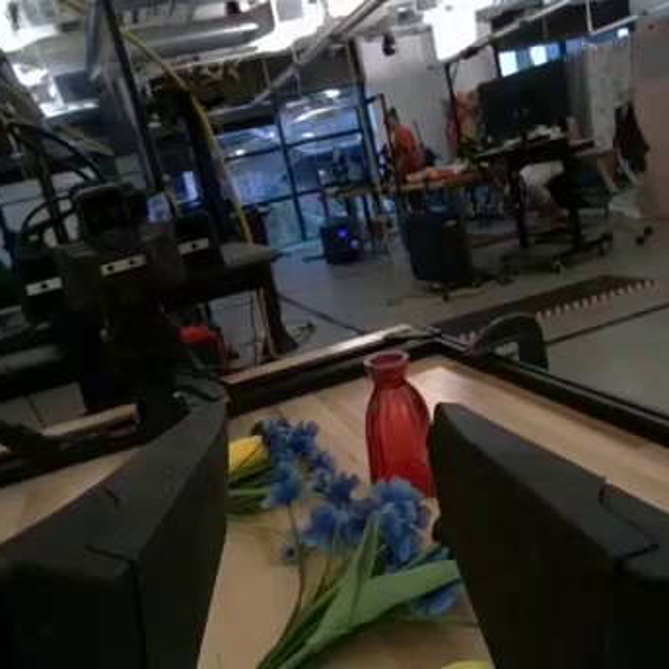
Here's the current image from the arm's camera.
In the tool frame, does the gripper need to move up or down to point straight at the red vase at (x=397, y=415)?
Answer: down
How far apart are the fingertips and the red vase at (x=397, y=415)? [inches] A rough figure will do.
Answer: about 16 inches
